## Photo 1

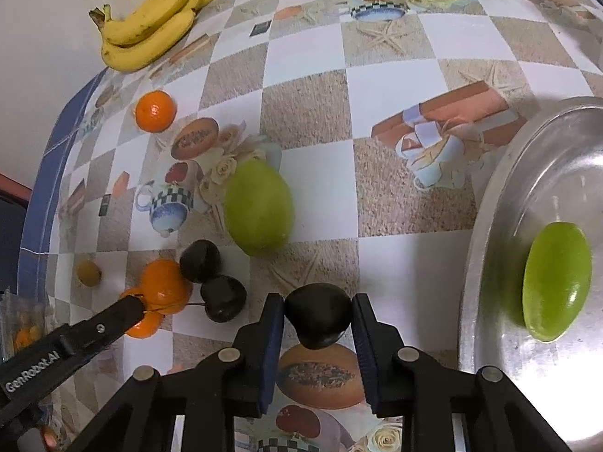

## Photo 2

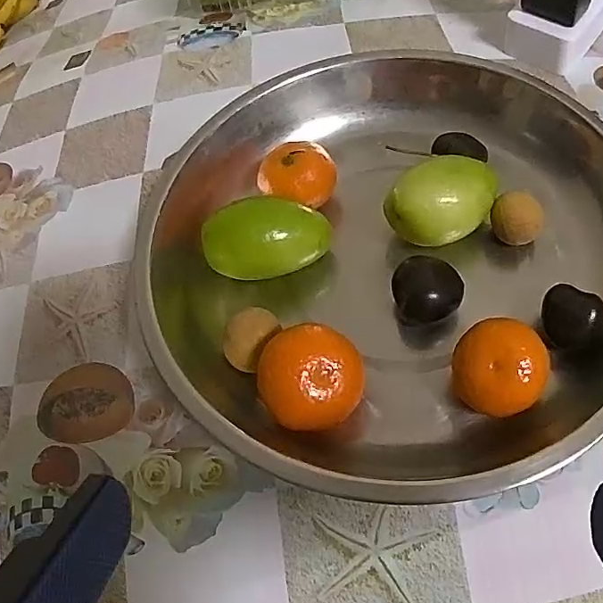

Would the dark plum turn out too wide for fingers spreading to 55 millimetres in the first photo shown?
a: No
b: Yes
a
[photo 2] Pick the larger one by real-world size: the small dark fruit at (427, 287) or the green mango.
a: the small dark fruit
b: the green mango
b
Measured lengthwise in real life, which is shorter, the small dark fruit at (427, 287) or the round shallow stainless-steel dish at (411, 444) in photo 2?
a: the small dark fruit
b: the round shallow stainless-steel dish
a
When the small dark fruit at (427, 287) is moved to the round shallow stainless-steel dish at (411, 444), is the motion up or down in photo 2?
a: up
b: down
b
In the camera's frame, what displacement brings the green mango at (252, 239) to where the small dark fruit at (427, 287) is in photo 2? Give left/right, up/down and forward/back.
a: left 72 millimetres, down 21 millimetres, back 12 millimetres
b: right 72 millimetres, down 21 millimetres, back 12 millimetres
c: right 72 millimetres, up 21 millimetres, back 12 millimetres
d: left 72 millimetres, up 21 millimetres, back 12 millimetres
b
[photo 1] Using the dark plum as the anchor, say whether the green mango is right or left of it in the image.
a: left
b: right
b
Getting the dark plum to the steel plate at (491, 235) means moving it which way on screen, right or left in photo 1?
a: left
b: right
b
